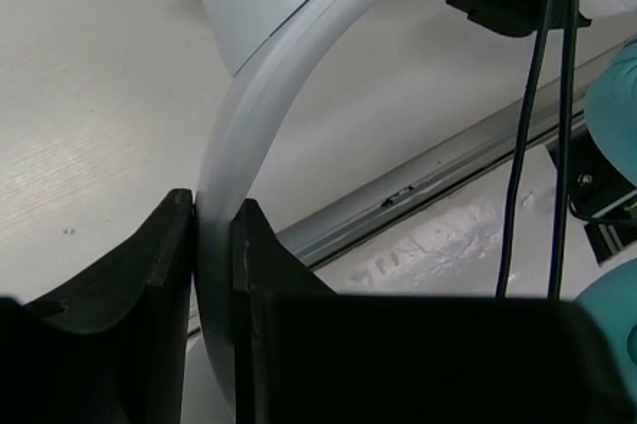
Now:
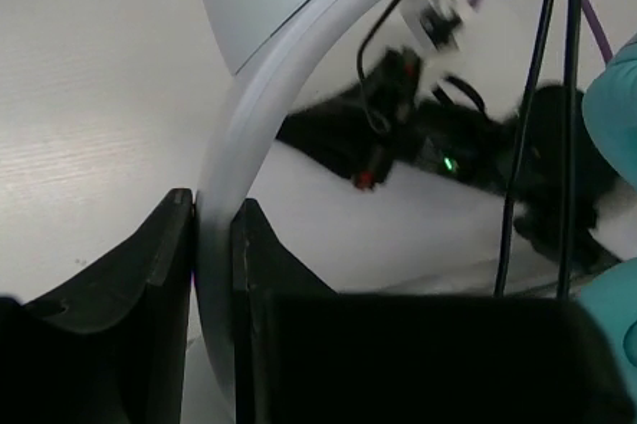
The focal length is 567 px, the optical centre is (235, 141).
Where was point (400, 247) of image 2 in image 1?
[375, 139]
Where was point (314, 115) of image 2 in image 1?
hidden
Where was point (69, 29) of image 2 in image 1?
out of view
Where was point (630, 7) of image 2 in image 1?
out of view
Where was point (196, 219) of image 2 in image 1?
on the gripper
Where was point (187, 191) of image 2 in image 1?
on the gripper
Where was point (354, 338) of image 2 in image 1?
on the gripper
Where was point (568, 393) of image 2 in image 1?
on the gripper
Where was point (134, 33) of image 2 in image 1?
out of view
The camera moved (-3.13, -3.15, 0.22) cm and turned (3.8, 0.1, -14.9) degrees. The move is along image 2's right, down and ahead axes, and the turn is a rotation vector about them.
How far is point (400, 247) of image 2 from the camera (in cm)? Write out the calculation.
Same point in image 1: (375, 139)
Lens distortion: small
Without the rotation = (375, 139) rotated by (-3.8, -0.1, 14.9) degrees = (365, 212)
Parallax in x = 365 - 400 = -35 px
Pixels from centre = 365 - 235 = 130 px
Depth = (focal length × move right - pixels from centre × move ahead) / parallax = (567 × (-3.13) - 130 × 0.22) / (-35) = (-1774.71 - 28.6) / (-35) = -1803.31 / (-35) = 51.5 cm
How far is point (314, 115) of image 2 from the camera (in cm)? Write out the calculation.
Same point in image 1: hidden, so can't triangulate
Depth by eye ≈ 45.1 cm
